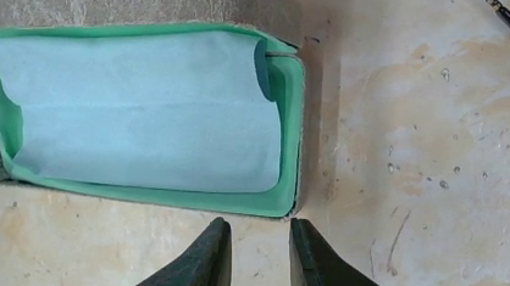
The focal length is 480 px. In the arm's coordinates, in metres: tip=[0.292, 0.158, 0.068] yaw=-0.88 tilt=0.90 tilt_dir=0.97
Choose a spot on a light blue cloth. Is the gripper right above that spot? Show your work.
Light blue cloth: at (165, 110)
Spot straight below the gripper: (296, 211)
Error right in the image ~ -0.064 m
Error up in the image ~ 0.041 m
Image right, in the arm's axes = (cos(yaw), sin(yaw)) = (cos(-0.88), sin(-0.88)) = (0.637, -0.771)
Image up, in the arm's axes = (-sin(yaw), cos(yaw)) = (0.771, 0.637)
Move = error right * image right + error up * image up = -0.064 * (0.637, -0.771) + 0.041 * (0.771, 0.637) = (-0.009, 0.075) m
Target = tip + move = (0.292, 0.158) + (-0.009, 0.075) = (0.283, 0.233) m
Distance to move = sqrt((-0.009)**2 + 0.075**2) = 0.076 m
Lined up (within 0.02 m)? 0.076 >= 0.02, so no
